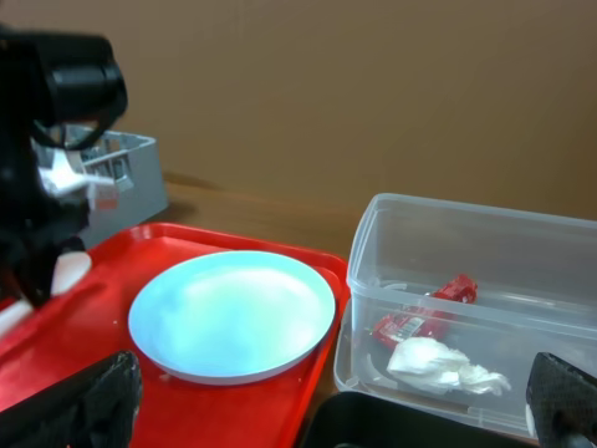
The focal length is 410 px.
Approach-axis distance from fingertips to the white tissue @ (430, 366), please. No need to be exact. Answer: about 0.15 meters
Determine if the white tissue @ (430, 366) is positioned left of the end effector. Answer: no
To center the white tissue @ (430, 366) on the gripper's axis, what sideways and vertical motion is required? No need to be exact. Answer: right: 0.07 meters; down: 0.15 meters
